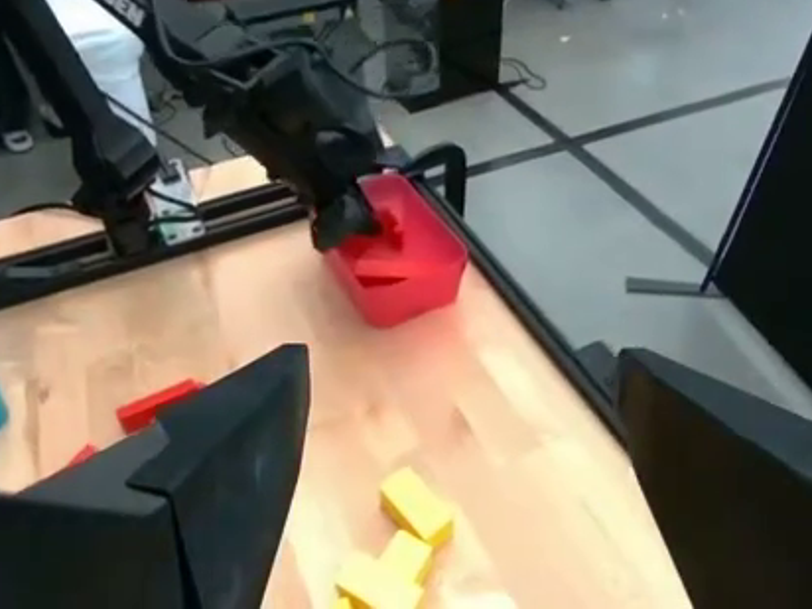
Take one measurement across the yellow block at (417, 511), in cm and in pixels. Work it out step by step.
Actual size ≈ 6.6 cm
Endpoints: (387, 482), (447, 539)
Size in pixels = sqrt((447 - 387)^2 + (539 - 482)^2) = 83 px
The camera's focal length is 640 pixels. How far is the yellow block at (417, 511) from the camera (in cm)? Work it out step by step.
Depth = focal length * actual size / size in pixels = 640 * 6.6 / 83 = 50.9 cm
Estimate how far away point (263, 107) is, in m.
0.56
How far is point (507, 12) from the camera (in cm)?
359.2
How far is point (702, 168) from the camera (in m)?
2.38
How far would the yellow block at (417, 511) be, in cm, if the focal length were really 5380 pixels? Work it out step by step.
Depth = focal length * actual size / size in pixels = 5380 * 6.6 / 83 = 427.8 cm
